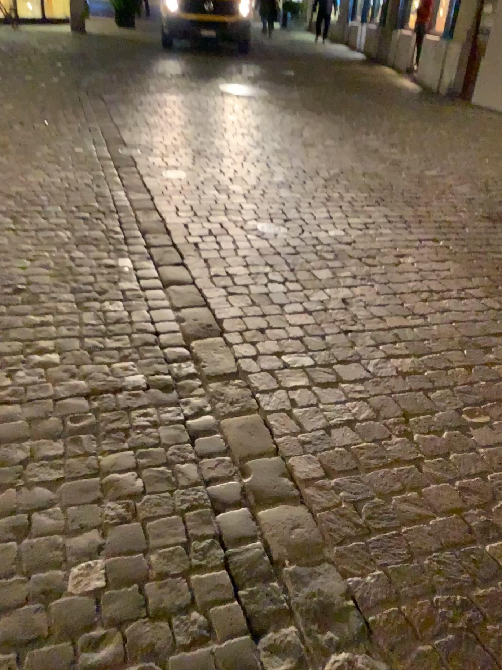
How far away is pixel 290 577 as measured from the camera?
142cm

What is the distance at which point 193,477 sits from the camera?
5.50 feet

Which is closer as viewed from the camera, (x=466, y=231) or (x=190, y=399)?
(x=190, y=399)

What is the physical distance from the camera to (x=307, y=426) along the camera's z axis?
191 cm

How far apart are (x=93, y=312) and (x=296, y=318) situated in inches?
34.1

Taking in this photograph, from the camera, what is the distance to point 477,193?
14.6 feet

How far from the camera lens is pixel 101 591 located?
1.33 m

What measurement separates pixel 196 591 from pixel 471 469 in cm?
94

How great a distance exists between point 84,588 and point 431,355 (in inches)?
62.5

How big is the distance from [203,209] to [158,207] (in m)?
0.29

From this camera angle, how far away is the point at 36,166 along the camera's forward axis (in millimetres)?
4072

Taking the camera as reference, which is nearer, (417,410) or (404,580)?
(404,580)

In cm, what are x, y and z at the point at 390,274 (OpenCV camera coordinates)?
(73, -31, 300)

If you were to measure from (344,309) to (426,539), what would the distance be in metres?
1.26

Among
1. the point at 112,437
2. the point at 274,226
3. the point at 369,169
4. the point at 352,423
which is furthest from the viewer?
the point at 369,169

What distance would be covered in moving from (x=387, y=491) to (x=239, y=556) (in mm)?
495

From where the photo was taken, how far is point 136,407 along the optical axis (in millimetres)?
1911

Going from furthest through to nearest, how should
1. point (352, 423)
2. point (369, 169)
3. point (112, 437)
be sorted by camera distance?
1. point (369, 169)
2. point (352, 423)
3. point (112, 437)

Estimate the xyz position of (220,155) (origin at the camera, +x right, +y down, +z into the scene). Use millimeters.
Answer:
(-253, -1478, 4716)

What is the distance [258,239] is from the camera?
10.7 feet

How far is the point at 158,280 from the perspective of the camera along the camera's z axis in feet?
8.97

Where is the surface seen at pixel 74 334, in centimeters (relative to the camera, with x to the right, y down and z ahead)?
(-69, 0, 225)

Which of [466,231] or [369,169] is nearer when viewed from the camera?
[466,231]
